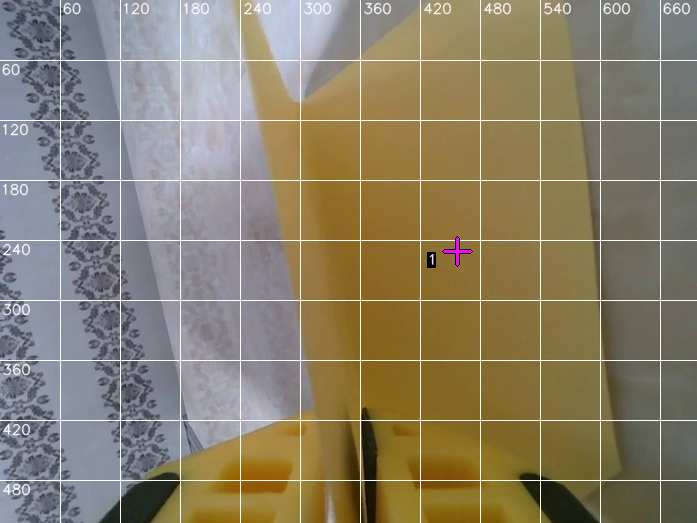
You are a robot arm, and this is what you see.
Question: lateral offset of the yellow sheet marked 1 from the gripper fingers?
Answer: Right: 1.0 inches.

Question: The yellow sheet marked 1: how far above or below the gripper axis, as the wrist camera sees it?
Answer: Up: 1.3 inches.

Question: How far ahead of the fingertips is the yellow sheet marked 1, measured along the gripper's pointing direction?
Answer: 0.9 inches.

